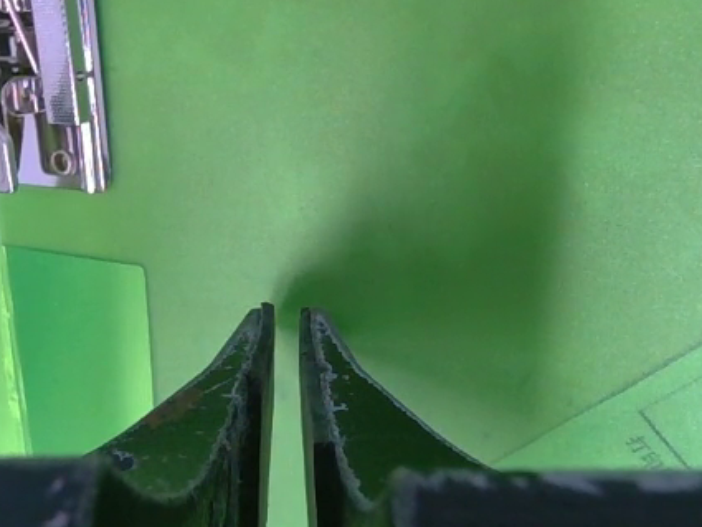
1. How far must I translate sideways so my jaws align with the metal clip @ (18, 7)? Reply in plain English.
Approximately 2.2 inches to the left.
